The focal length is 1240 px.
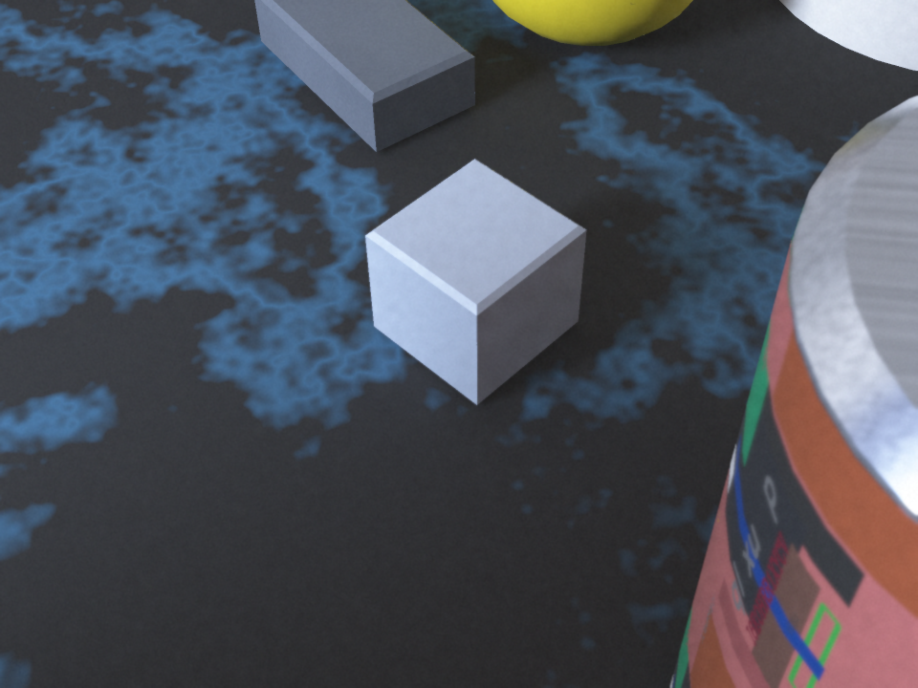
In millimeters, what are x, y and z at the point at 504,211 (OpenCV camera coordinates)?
(9, -25, 233)

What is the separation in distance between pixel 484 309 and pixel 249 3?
147mm

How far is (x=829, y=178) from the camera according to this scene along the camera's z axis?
0.401ft

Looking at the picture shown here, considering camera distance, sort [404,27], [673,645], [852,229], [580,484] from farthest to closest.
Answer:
1. [404,27]
2. [580,484]
3. [673,645]
4. [852,229]

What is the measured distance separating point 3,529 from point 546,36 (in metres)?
0.17

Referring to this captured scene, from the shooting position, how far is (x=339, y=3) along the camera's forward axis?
29.6 centimetres

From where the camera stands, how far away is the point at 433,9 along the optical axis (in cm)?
32.3

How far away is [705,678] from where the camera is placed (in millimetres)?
159

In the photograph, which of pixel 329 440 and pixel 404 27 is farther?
pixel 404 27

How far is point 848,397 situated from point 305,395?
5.92 inches

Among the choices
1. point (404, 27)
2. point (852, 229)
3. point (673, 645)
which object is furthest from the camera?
point (404, 27)

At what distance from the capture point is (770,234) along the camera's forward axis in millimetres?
268

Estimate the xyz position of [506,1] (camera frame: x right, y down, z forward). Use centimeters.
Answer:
(1.1, -8.1, 29.3)

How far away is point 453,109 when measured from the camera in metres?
0.29

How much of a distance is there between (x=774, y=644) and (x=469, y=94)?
18.6 cm

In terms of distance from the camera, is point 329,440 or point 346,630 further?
point 329,440

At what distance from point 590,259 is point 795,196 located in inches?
1.98

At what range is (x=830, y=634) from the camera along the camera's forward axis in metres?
0.12

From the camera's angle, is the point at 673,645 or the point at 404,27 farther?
the point at 404,27

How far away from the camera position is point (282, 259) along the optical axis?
0.27 meters

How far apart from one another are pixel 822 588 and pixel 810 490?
10 millimetres

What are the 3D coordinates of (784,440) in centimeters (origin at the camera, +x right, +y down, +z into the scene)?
(3.1, 0.9, 11.8)

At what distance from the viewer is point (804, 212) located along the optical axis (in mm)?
121
